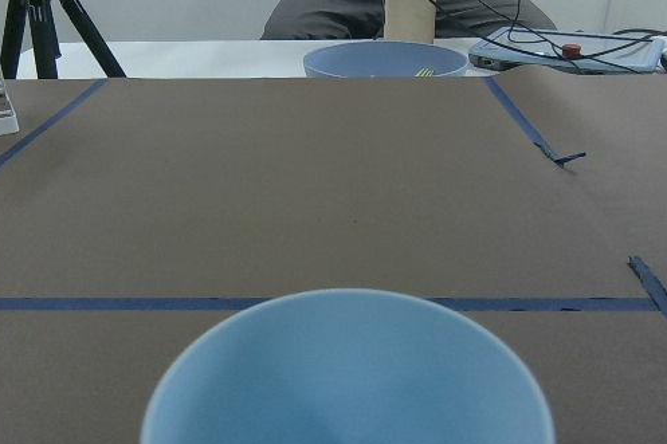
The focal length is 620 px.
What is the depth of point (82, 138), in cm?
50.0
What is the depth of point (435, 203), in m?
0.389
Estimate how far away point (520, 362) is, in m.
0.132
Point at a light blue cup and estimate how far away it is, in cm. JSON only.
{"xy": [309, 380], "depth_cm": 16.0}
